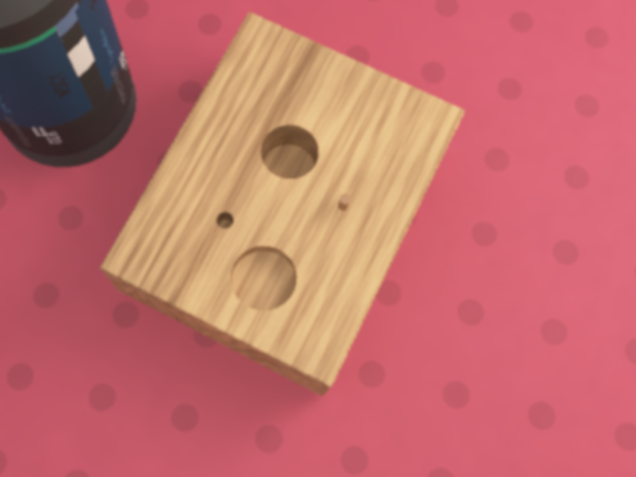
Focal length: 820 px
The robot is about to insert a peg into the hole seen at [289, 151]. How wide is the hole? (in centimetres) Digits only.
2.4
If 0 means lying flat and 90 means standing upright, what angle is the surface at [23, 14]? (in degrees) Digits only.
89
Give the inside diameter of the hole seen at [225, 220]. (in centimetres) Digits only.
0.7
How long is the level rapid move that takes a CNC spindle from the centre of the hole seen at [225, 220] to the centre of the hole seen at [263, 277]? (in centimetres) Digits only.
2.8
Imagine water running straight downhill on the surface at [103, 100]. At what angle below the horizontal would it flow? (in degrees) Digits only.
90
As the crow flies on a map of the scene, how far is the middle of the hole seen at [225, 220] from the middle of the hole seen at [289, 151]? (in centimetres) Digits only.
3.9
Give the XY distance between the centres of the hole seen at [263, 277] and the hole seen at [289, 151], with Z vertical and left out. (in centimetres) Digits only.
5.4
